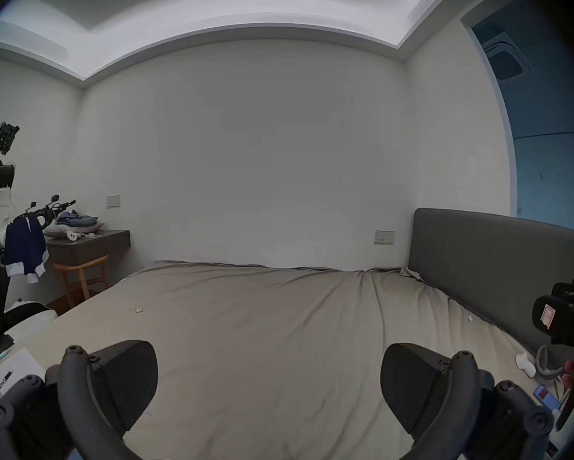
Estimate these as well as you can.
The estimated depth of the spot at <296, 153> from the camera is 131.7 cm.
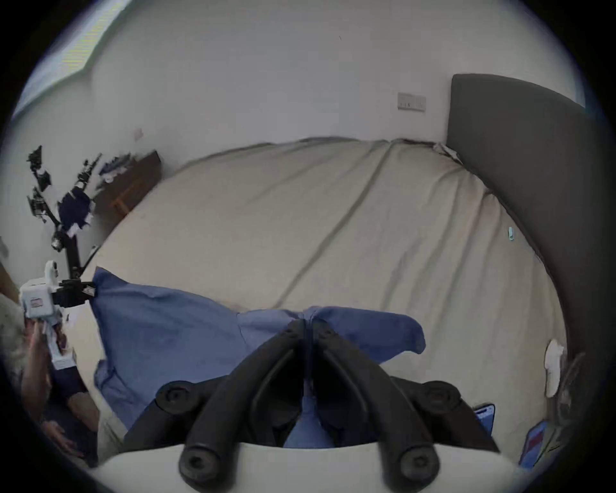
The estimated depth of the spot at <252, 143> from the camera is 108.6 cm.
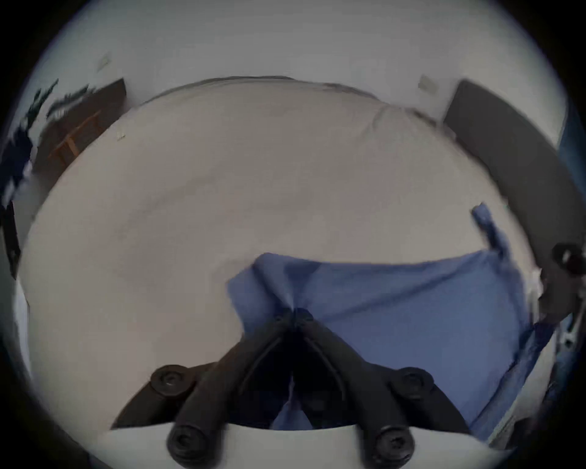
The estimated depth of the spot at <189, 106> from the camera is 36.5 cm.
